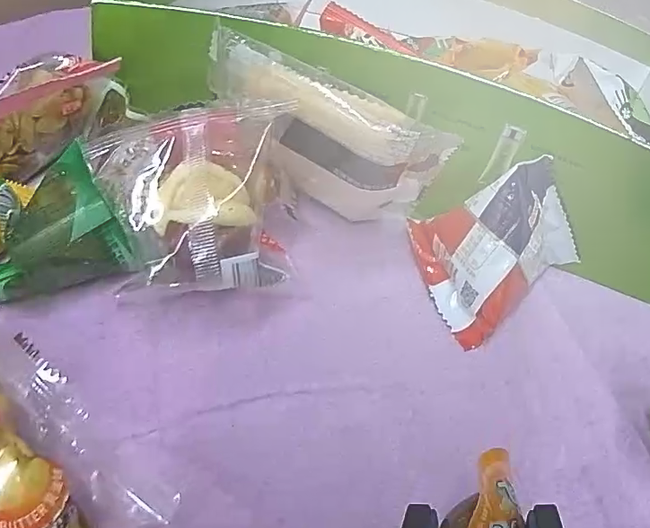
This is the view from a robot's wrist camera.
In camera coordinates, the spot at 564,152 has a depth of 0.176 metres.
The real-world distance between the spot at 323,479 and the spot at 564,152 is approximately 0.132 metres.
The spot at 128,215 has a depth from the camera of 0.164 metres.
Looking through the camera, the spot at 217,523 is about 0.127 metres away.
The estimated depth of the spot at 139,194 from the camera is 0.161 metres.
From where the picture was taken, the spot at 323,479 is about 0.138 metres away.
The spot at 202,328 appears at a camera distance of 0.171 metres.
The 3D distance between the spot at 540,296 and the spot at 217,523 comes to 0.141 metres.
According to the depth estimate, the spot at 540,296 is 0.197 metres from the camera.
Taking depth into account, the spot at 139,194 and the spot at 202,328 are 0.046 metres apart.
